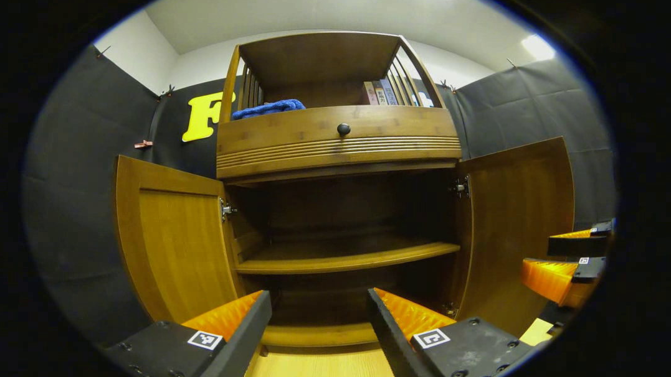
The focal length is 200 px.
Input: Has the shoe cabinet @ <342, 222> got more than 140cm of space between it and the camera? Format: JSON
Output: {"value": false}
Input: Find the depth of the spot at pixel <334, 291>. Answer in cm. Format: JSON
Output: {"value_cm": 72.4}
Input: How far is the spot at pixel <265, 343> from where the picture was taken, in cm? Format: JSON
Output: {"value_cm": 37.8}
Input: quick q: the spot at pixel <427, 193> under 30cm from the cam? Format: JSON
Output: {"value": false}
